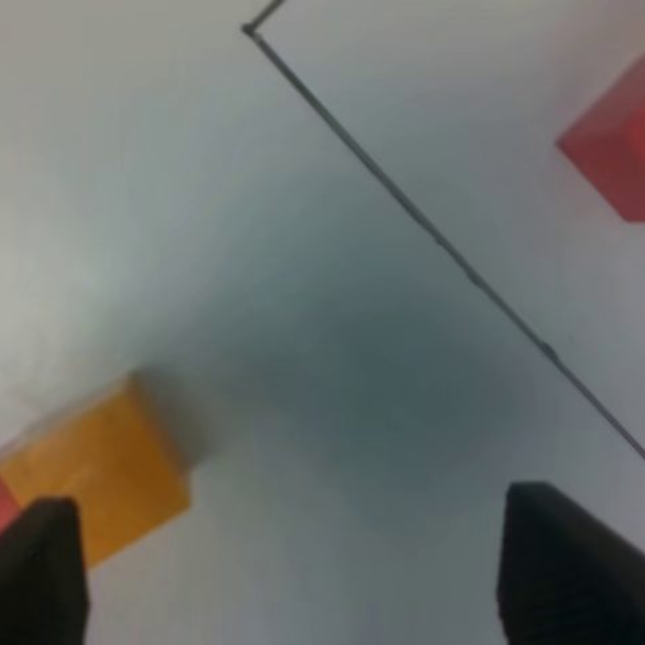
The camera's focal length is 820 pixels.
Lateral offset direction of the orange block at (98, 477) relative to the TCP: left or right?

left

